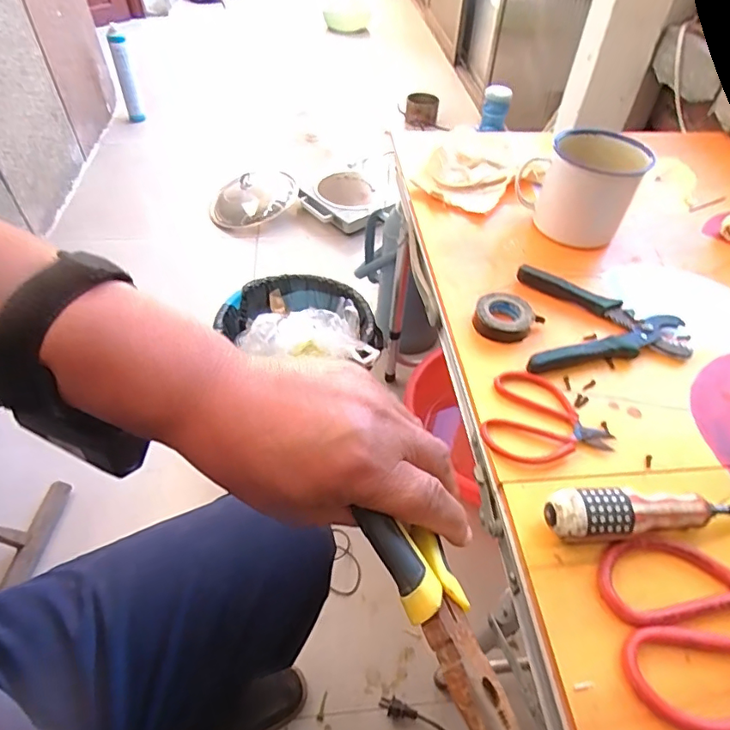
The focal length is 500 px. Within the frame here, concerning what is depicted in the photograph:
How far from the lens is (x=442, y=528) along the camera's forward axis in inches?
9.40

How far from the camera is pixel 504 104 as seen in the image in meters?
1.00

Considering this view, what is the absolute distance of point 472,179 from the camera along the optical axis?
645mm

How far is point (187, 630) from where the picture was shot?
39.1 centimetres

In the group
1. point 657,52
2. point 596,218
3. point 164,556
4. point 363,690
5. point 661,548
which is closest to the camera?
point 661,548

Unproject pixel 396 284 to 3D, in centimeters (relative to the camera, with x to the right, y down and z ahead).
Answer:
(5.9, -15.1, 94.2)

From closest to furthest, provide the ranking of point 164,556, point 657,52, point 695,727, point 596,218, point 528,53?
point 695,727, point 164,556, point 596,218, point 657,52, point 528,53

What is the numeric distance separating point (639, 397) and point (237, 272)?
129.4 cm

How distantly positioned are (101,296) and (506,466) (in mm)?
296

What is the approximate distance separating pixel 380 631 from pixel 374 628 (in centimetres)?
1.1

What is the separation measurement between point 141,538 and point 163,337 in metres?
0.29

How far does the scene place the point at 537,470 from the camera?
0.38m

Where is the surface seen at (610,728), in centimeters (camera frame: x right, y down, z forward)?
(13.6, 20.1, 27.8)

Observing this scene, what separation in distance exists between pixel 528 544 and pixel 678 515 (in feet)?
0.33

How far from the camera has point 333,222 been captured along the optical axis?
4.771 ft

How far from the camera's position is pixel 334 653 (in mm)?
781

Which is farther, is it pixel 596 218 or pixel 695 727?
pixel 596 218

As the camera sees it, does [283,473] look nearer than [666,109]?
Yes

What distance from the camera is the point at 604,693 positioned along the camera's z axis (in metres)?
0.29

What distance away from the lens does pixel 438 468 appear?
0.828ft

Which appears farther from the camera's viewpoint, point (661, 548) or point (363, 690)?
point (363, 690)

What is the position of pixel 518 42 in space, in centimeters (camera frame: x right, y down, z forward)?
(55.9, -117.6, 183.1)

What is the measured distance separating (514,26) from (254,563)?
6.614 ft
